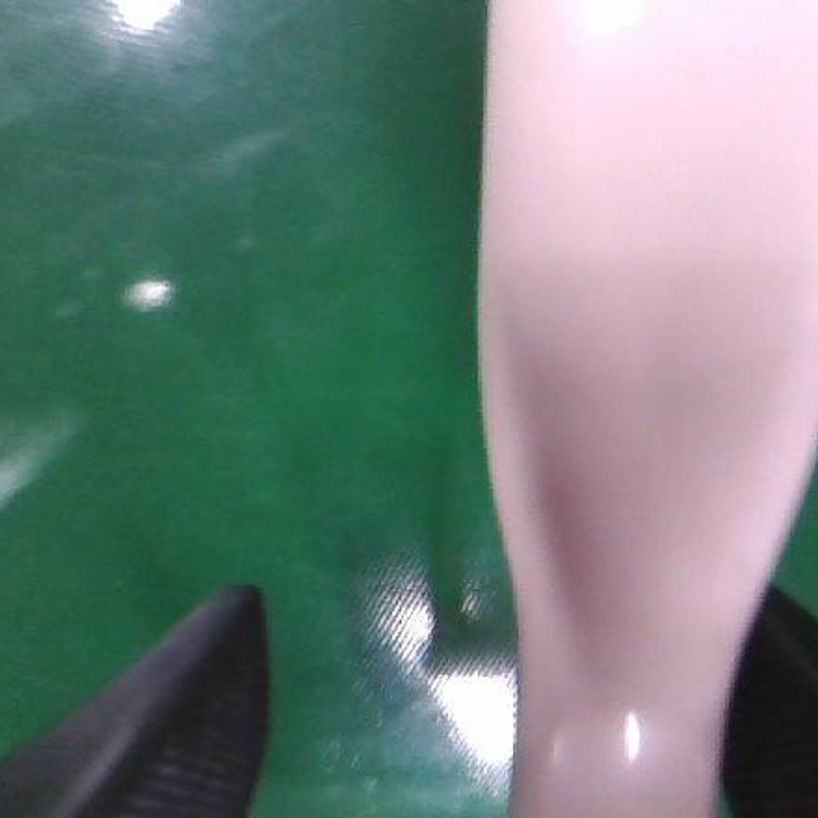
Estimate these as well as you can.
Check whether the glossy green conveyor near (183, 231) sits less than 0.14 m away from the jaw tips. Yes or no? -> yes
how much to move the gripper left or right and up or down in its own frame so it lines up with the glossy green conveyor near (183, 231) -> 0.046 m left, 0.046 m up
